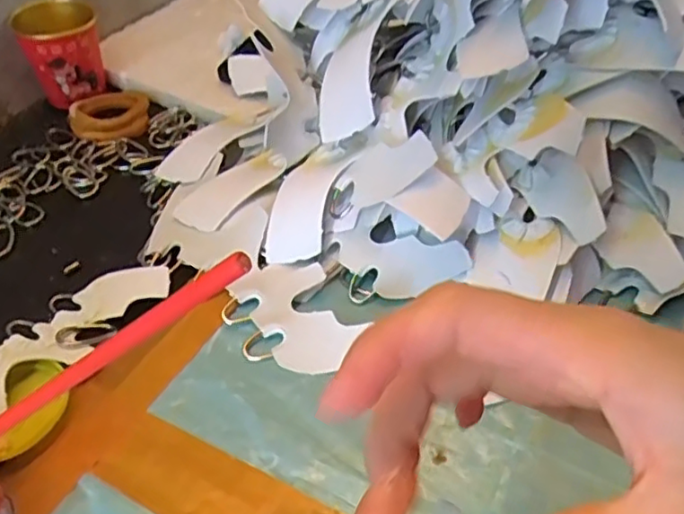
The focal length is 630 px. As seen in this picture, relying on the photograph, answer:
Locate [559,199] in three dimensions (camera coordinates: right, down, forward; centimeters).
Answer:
(12.2, -3.2, 35.4)

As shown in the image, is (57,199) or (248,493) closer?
(248,493)

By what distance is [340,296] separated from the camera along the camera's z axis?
1.296ft

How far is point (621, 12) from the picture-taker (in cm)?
34.7

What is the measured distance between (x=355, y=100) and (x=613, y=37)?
0.145 m

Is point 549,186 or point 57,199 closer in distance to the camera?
point 549,186

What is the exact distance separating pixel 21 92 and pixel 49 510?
391 millimetres

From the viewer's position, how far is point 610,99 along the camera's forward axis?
0.331 meters

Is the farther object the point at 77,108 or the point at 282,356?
the point at 77,108

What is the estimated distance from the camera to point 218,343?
0.372m

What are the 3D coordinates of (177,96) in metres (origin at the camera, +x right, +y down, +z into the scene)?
(-0.141, -0.137, 0.543)

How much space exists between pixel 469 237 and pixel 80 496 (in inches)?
9.83

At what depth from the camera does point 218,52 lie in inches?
22.44

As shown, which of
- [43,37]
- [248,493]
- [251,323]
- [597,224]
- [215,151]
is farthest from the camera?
[43,37]

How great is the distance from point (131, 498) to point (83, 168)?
0.912ft

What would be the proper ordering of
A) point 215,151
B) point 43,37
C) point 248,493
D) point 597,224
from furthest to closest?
point 43,37
point 215,151
point 597,224
point 248,493

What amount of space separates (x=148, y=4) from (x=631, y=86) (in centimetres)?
49.7

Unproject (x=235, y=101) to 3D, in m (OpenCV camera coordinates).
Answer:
(-0.088, -0.129, 0.525)

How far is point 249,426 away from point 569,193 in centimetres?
21.5

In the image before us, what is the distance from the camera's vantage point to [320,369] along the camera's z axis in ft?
1.150

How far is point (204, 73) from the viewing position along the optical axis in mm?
557

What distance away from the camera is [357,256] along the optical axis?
1.289ft

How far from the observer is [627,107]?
1.076 ft
